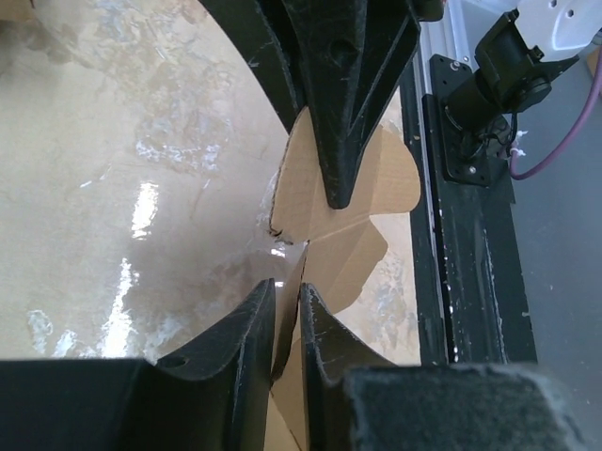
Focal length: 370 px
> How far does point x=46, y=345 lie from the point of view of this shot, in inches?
approximately 10.2 inches
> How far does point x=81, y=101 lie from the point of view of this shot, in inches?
approximately 12.8 inches
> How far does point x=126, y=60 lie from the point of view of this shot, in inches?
approximately 13.9 inches
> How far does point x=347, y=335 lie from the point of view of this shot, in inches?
approximately 3.6 inches
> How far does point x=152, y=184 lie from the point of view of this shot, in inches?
approximately 12.7 inches
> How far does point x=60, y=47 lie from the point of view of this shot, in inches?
approximately 13.1 inches
